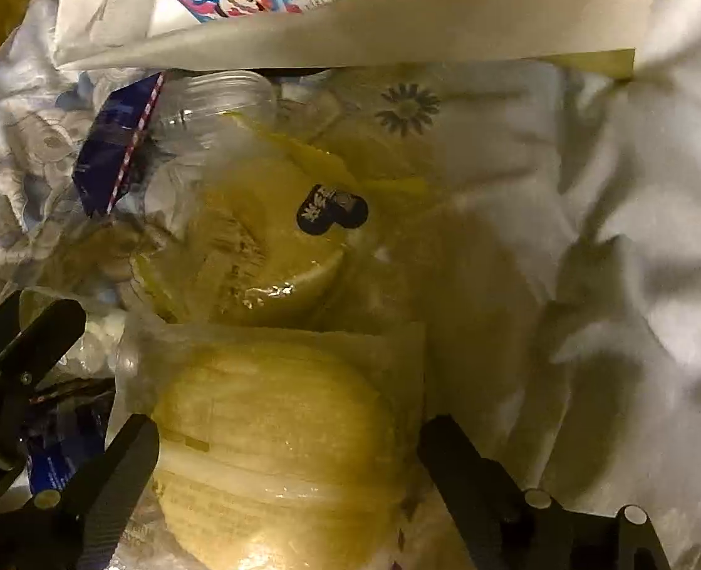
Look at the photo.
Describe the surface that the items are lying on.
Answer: The items are lying on rumpled fabric, part of it pale and plain and part of it patterned.
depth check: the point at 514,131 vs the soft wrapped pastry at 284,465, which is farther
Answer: the point at 514,131
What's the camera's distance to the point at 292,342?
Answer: around 110mm
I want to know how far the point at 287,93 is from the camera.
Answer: around 173mm
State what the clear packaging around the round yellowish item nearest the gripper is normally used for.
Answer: Keeping its contents clean and protected
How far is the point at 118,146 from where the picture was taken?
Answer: around 154mm
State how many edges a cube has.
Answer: A cube has twelve edges.
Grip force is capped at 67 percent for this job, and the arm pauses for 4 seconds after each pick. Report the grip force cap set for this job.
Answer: 67 percent
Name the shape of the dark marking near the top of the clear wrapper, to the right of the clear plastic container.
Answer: A flower or daisy shape
